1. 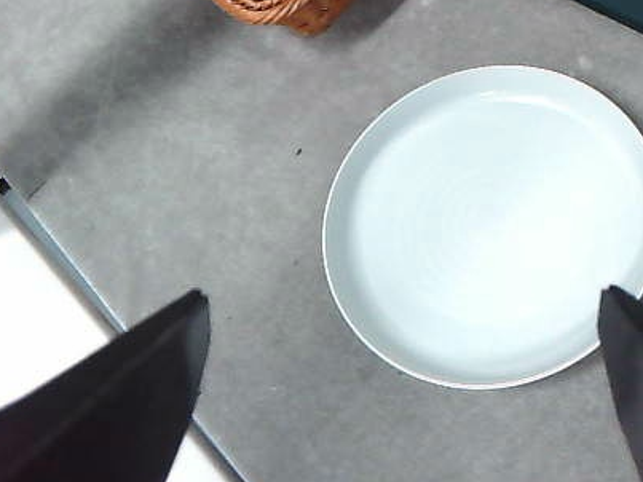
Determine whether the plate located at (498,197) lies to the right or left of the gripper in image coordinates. right
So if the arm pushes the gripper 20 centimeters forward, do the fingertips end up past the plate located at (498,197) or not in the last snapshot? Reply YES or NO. NO
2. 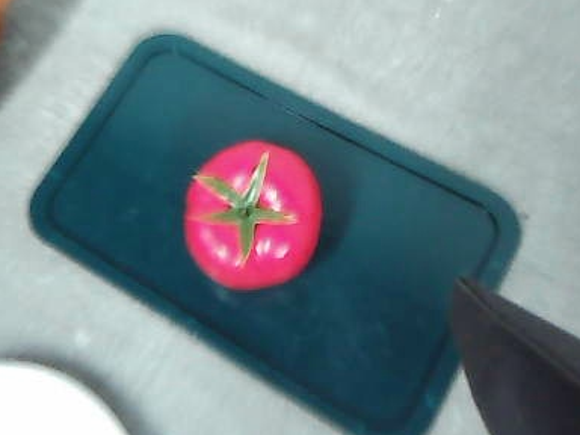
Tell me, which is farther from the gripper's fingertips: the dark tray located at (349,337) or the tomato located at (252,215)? dark tray
